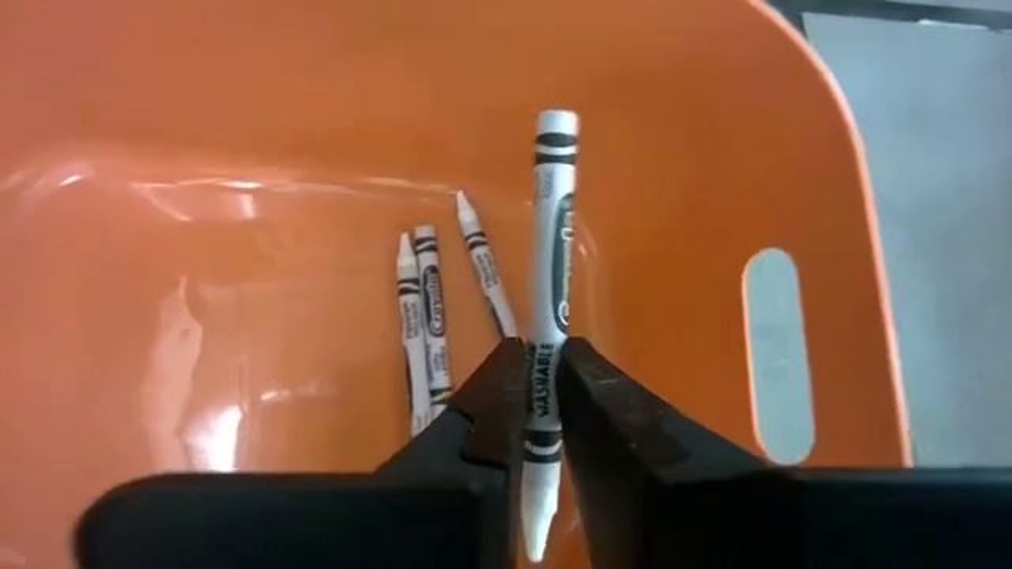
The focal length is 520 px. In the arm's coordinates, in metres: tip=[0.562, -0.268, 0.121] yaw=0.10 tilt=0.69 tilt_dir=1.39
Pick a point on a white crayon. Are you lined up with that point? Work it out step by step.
White crayon: pixel (549, 269)
Spot straight below the gripper: (472, 402)
Error right in the image ~ -0.005 m (measured parallel to the ground, though from here the point appears right of the landing spot)
Error up in the image ~ 0.019 m
Image right, in the arm's axes = (cos(yaw), sin(yaw)) = (cos(0.10), sin(0.10)) = (0.995, 0.100)
Image up, in the arm's axes = (-sin(yaw), cos(yaw)) = (-0.100, 0.995)
Move = error right * image right + error up * image up = -0.005 * (0.995, 0.100) + 0.019 * (-0.100, 0.995) = (-0.007, 0.018) m
New position = tip + move = (0.562, -0.268) + (-0.007, 0.018) = (0.555, -0.250) m
Distance to move = sqrt((-0.007)**2 + 0.018**2) = 0.019 m
Lined up (within 0.02 m)? 0.019 < 0.02, so yes
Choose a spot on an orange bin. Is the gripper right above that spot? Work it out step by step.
Orange bin: pixel (823, 144)
Spot straight below the gripper: (472, 402)
Error right in the image ~ 0.075 m
Error up in the image ~ 0.062 m
Image right, in the arm's axes = (cos(yaw), sin(yaw)) = (cos(0.10), sin(0.10)) = (0.995, 0.100)
Image up, in the arm's axes = (-sin(yaw), cos(yaw)) = (-0.100, 0.995)
Move = error right * image right + error up * image up = 0.075 * (0.995, 0.100) + 0.062 * (-0.100, 0.995) = (0.068, 0.069) m
New position = tip + move = (0.562, -0.268) + (0.068, 0.069) = (0.630, -0.199) m
Distance to move = sqrt(0.068**2 + 0.069**2) = 0.097 m
Lined up (within 0.02 m)? 0.097 >= 0.02, so no
